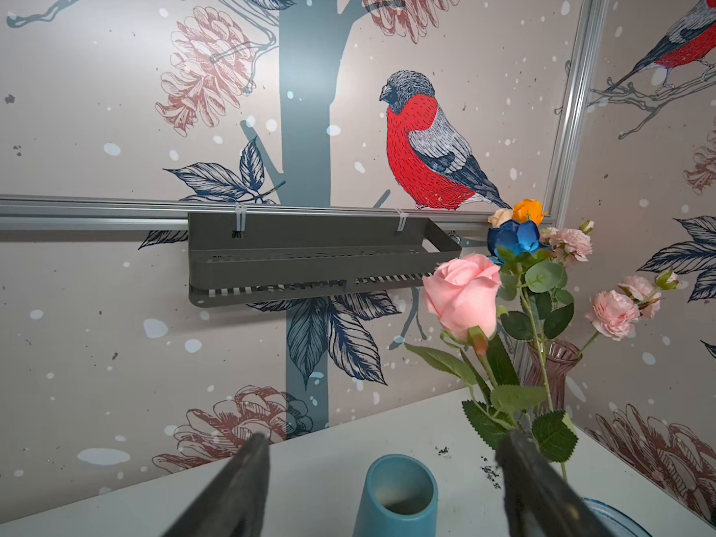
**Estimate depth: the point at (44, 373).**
19.8 in.

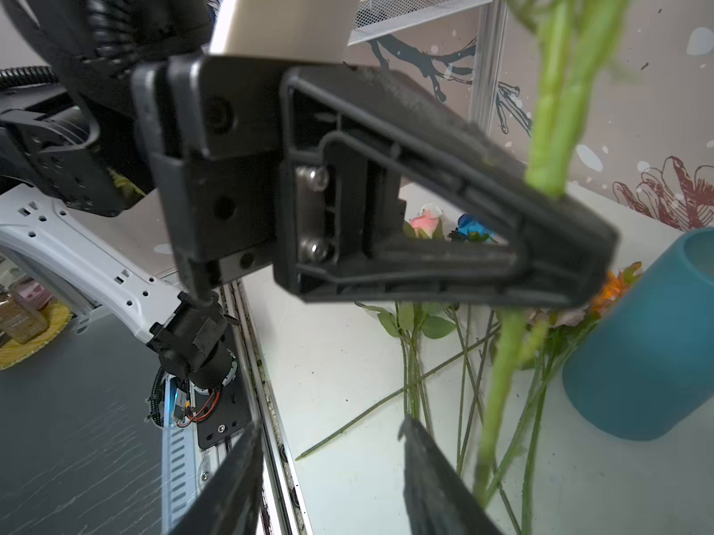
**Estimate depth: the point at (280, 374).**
17.9 in.

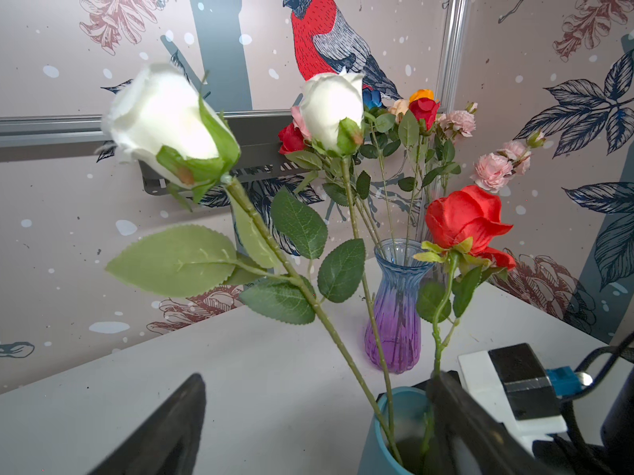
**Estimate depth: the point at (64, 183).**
17.8 in.

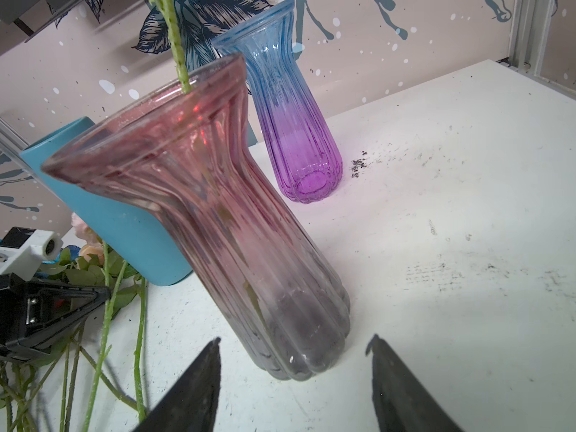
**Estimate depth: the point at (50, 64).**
22.6 in.

